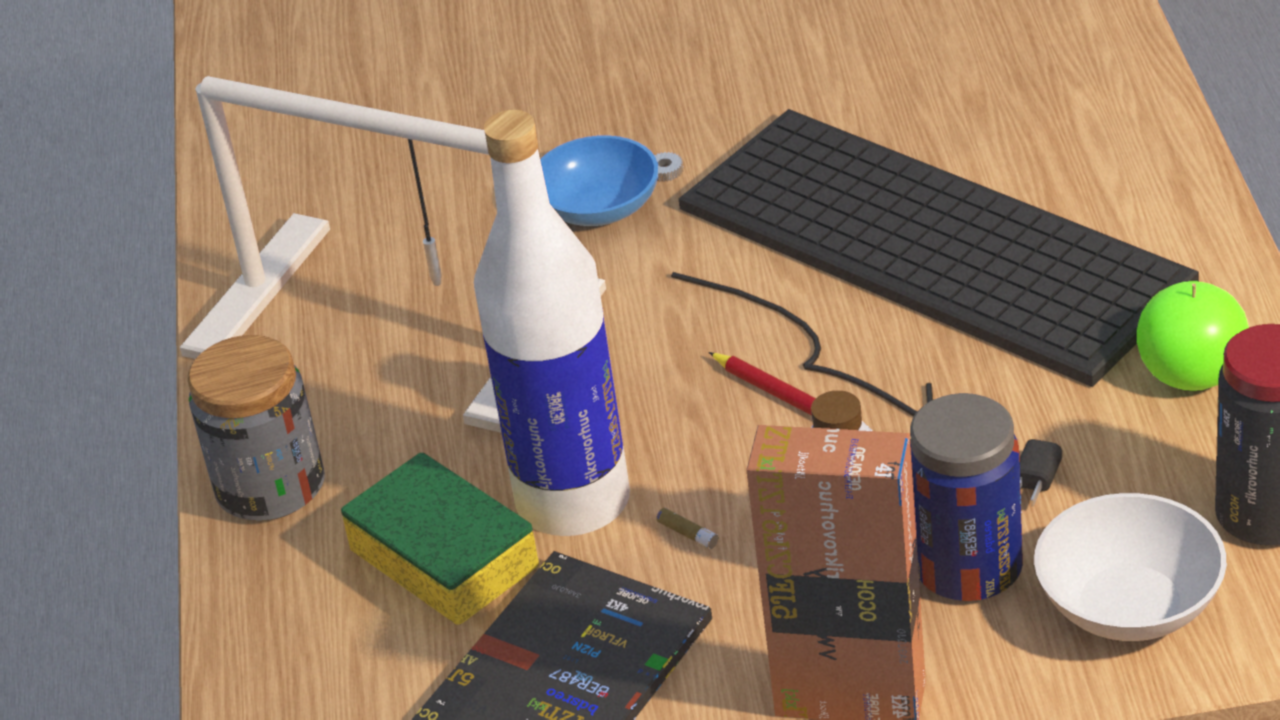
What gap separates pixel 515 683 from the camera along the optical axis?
5.833 ft

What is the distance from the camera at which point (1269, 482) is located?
1769 millimetres

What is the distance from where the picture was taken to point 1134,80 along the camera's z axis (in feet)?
7.199

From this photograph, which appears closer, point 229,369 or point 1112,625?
point 1112,625

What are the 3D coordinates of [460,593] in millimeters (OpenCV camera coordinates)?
(-112, 146, 1820)

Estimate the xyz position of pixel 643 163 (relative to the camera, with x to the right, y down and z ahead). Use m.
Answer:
(0.003, -0.145, 2.152)

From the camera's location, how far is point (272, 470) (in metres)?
1.895

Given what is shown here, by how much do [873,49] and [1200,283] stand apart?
1.446ft

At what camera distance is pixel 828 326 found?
201.7cm

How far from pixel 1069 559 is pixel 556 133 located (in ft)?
2.012

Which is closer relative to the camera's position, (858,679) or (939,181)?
(858,679)

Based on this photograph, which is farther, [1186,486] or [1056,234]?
[1056,234]

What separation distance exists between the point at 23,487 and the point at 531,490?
119.2cm

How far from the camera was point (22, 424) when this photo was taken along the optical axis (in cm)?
300.1

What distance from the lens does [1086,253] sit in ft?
6.625

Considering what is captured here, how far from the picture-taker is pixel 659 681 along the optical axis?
5.821 feet

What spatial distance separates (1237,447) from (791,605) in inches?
11.77
